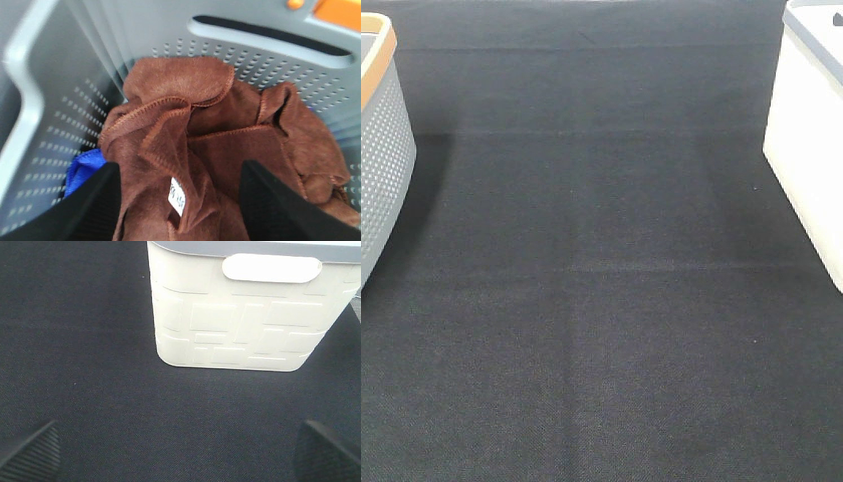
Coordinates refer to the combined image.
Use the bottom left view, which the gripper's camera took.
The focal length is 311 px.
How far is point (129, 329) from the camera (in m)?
0.455
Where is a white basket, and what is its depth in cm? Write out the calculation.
Position in the image: (253, 317)
Edge pixels: (152, 297), (353, 297)
Size in pixels = 353 - 152 = 201 px
Real size ≈ 20.5 cm
Distance = focal length * real size / size in pixels = 311 * 20.5 / 201 = 31.7 cm
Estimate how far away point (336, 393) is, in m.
0.405
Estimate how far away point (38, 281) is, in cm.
50.7
